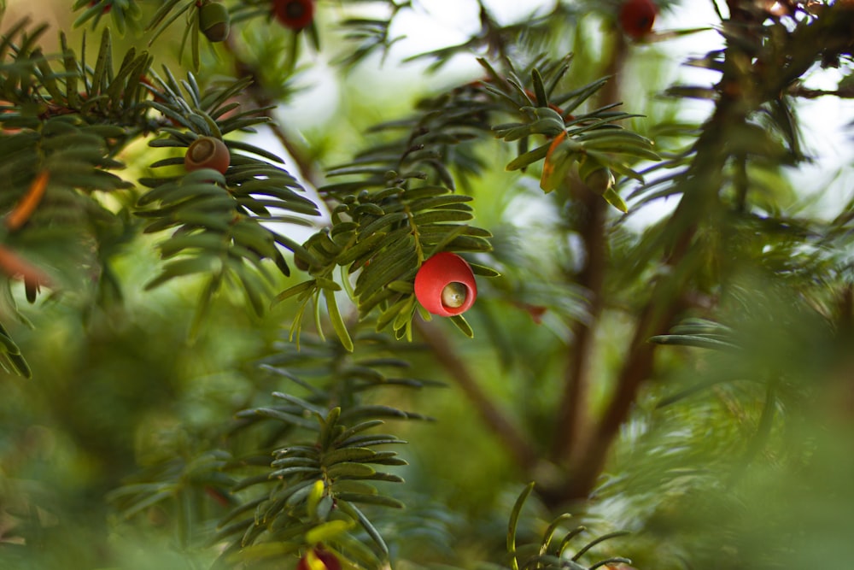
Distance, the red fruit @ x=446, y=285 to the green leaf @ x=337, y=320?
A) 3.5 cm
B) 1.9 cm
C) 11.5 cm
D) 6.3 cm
B) 1.9 cm
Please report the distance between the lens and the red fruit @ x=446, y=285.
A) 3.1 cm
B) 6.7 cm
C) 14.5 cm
C) 14.5 cm
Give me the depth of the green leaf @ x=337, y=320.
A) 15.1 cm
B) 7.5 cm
A) 15.1 cm
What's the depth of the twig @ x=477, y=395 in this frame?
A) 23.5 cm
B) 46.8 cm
A) 23.5 cm
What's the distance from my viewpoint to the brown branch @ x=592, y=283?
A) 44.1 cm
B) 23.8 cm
B) 23.8 cm
